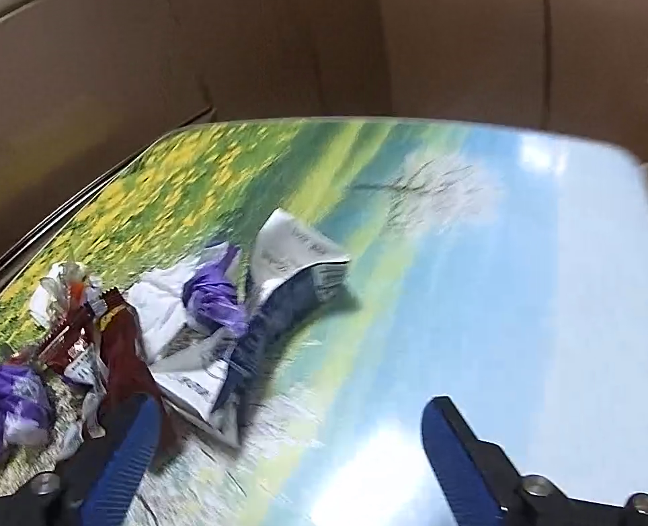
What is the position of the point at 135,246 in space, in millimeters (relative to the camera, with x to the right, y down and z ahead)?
(-171, -17, 351)

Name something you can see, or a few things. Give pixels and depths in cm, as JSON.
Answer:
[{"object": "table", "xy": [515, 303], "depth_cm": 22.7}]

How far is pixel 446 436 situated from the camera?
9.6 centimetres

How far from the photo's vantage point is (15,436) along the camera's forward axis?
0.188 metres

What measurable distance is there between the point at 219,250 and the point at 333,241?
81 millimetres

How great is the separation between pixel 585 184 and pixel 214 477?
34.3cm

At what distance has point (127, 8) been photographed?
1.610 feet

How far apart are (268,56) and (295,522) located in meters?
0.796

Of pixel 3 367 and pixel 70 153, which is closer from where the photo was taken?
pixel 3 367

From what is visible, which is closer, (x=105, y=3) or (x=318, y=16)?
(x=105, y=3)

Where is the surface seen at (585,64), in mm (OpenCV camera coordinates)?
(599, -454, 724)

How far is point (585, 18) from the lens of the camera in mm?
652

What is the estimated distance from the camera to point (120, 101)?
546 mm

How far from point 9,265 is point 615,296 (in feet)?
2.246

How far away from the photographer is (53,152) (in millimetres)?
486

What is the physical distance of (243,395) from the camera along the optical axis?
0.216m

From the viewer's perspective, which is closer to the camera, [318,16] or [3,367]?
[3,367]

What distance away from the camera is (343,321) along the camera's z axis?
243 millimetres
